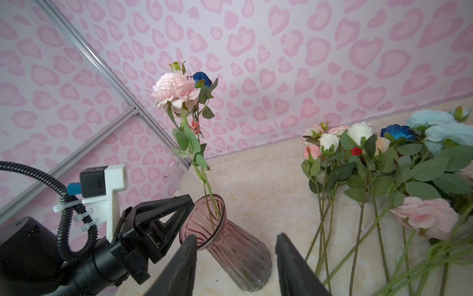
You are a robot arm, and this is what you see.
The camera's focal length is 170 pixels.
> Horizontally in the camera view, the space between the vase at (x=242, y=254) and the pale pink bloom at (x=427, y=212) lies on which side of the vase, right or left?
right
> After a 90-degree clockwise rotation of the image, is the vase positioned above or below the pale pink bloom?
above
